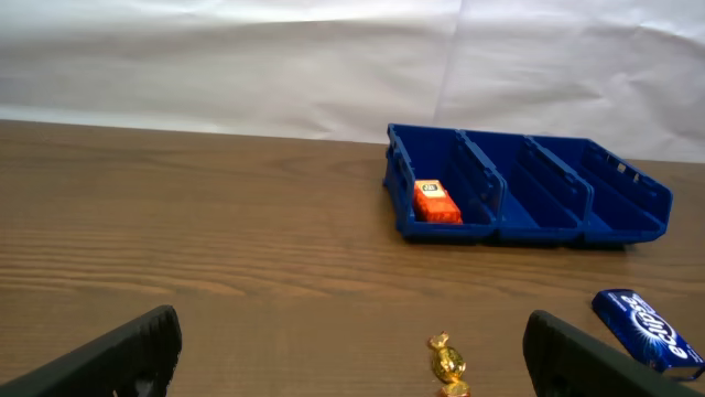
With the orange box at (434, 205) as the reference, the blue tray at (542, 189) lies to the right in the picture.
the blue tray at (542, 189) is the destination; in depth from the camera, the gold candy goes farther
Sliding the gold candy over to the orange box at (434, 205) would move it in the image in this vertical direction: up.
